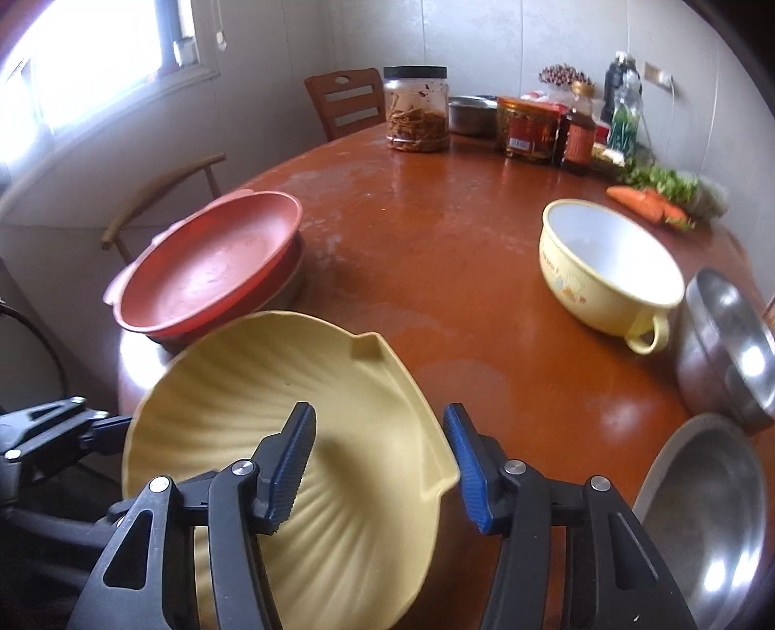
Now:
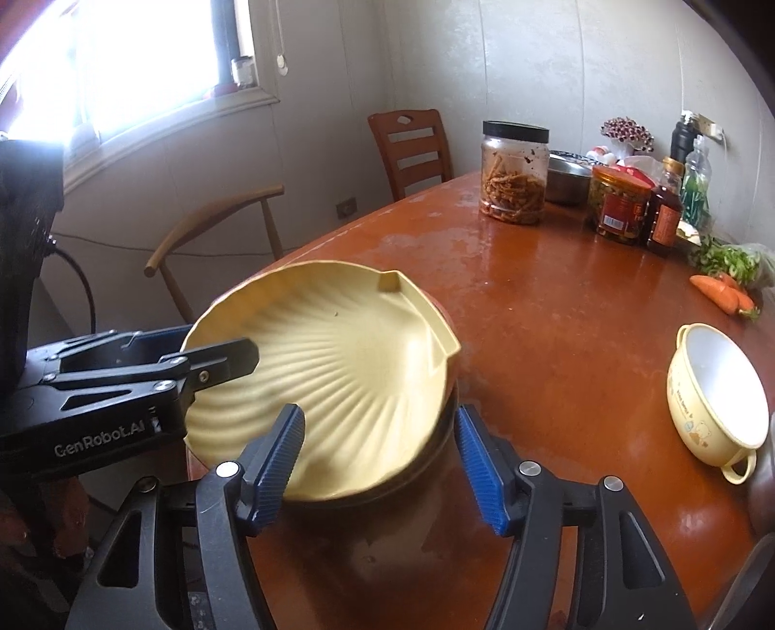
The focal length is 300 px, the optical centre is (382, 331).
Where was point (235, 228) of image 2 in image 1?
[182, 197]
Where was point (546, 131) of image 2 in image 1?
[443, 68]
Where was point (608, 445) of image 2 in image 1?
[465, 303]
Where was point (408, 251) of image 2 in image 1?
[309, 182]
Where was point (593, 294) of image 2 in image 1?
[478, 196]
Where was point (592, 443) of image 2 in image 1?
[445, 301]
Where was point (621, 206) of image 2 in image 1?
[527, 129]
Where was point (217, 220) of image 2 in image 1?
[164, 191]
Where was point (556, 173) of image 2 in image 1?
[466, 108]
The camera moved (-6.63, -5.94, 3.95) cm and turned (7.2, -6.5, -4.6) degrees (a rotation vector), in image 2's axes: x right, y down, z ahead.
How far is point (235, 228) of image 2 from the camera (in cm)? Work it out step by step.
Same point in image 1: (182, 197)
Lens distortion: too large to triangulate
Depth by eye ≈ 85.1 cm
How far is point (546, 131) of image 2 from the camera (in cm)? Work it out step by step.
Same point in image 1: (443, 68)
Lens distortion: too large to triangulate
Depth by eye ≈ 28.0 cm
